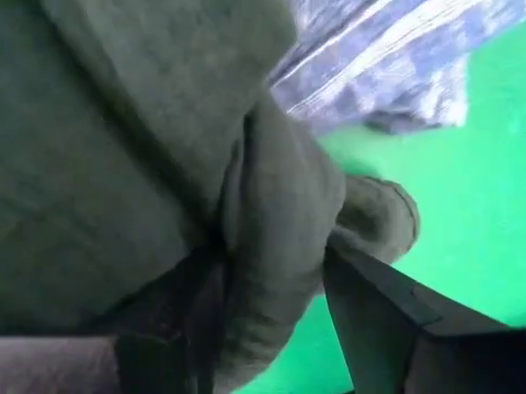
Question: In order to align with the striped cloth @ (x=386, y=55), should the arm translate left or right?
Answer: The answer is right.

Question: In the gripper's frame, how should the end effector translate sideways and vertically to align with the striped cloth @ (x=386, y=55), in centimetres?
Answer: You'd move 3.4 centimetres right and 5.8 centimetres up.

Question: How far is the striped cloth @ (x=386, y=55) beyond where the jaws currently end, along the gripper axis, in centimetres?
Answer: It's 2.4 centimetres.

